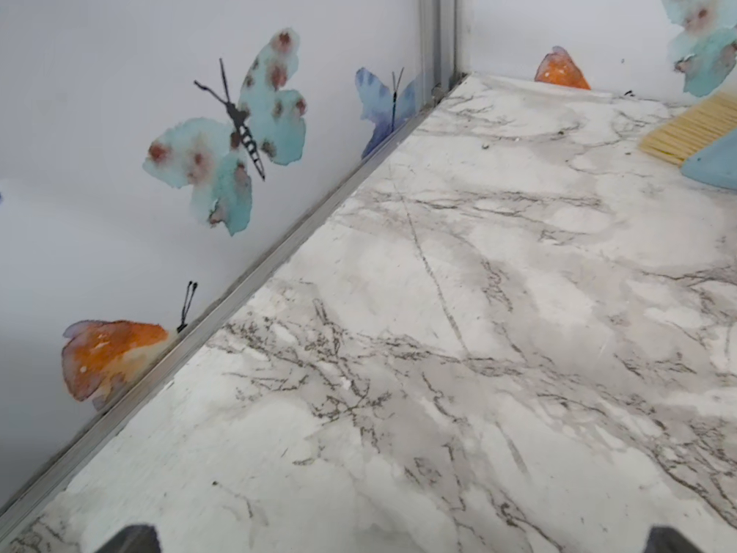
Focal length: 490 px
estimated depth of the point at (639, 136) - 377 mm.
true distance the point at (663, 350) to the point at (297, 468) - 185 mm.
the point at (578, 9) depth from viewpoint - 438 mm.
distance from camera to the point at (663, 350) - 240 mm.
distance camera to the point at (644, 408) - 220 mm.
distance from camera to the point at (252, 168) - 372 mm.
